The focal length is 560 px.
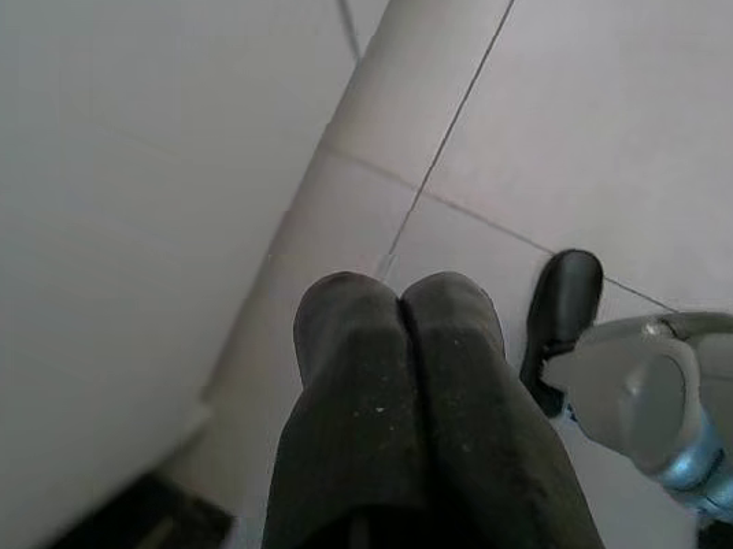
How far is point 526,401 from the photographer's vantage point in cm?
6.5

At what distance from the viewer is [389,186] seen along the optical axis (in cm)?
65.9

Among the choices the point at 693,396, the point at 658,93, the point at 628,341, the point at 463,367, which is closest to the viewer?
the point at 463,367

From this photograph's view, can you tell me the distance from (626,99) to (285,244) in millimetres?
424

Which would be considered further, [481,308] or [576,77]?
[576,77]

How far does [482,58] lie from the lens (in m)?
0.65

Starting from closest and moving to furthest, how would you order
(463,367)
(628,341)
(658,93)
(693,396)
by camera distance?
(463,367) < (693,396) < (628,341) < (658,93)

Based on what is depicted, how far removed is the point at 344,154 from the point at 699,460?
48.9 cm

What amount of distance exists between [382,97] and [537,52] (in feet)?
0.60

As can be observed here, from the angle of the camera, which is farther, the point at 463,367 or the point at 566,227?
the point at 566,227

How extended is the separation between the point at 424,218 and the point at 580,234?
0.585 ft

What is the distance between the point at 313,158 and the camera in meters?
0.67

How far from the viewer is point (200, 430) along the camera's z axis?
27.00 inches

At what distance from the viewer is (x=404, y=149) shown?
656 millimetres

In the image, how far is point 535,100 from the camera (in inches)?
25.19

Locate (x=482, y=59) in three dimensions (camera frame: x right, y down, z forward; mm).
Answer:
(135, -249, 647)

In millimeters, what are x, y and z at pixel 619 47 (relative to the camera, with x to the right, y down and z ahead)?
(286, -257, 630)

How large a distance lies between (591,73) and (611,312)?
0.27 metres

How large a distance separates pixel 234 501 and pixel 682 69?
0.73 m

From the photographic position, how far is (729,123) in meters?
0.62

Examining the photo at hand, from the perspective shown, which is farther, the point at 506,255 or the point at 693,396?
the point at 506,255

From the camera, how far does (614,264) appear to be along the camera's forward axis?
0.64m

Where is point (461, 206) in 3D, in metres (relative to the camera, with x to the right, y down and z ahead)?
(0.110, -0.080, 0.651)
